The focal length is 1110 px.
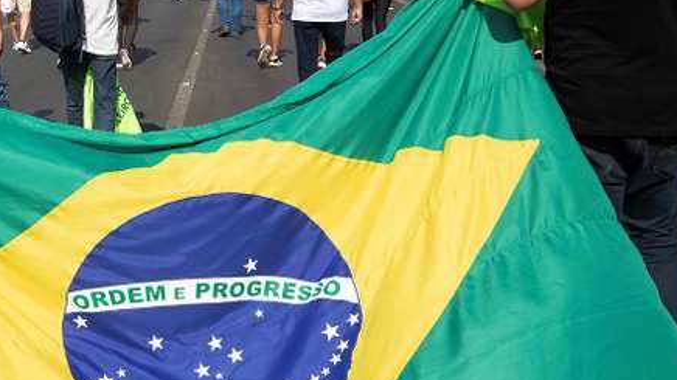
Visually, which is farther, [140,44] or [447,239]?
[140,44]

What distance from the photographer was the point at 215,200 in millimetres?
3132

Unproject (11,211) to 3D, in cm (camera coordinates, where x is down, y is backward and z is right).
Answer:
(6, -300, -90)

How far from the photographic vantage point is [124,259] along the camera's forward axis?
305 centimetres

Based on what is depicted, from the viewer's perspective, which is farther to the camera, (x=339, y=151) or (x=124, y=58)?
(x=124, y=58)

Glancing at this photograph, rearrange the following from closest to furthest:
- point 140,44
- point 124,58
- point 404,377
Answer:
1. point 404,377
2. point 124,58
3. point 140,44

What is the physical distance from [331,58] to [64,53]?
391 cm

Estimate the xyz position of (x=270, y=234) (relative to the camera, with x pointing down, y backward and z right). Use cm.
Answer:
(13, -314, -19)

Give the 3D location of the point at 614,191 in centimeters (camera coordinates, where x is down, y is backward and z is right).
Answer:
(1, -356, 84)

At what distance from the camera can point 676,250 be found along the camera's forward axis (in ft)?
12.2

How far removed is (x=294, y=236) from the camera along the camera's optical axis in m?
3.16

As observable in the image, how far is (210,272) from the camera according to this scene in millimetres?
3084

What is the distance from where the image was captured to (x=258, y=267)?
311cm

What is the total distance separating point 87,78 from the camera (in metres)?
7.46

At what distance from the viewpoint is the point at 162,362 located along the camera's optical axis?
3009 mm

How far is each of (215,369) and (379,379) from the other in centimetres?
45

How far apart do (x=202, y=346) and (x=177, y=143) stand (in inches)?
23.0

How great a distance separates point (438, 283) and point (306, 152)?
523 millimetres

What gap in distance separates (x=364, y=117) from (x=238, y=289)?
63 cm

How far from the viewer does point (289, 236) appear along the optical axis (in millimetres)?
3156

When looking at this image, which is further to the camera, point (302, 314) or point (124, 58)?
point (124, 58)

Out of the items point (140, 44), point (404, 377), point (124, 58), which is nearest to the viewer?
point (404, 377)

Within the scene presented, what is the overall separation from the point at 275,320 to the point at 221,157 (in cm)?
49
